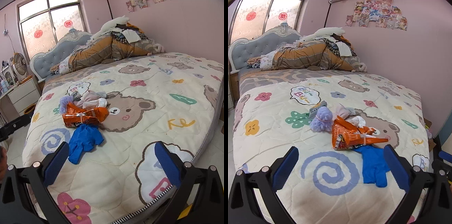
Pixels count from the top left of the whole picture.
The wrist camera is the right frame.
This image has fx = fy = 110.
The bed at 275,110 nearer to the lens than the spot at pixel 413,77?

yes

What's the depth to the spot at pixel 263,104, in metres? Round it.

0.33 m

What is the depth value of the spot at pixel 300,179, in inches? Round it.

6 in

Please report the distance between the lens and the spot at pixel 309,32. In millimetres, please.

1783 mm

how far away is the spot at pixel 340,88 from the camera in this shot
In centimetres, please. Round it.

65 cm

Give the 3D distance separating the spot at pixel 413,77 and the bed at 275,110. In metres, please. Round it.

1.74 m

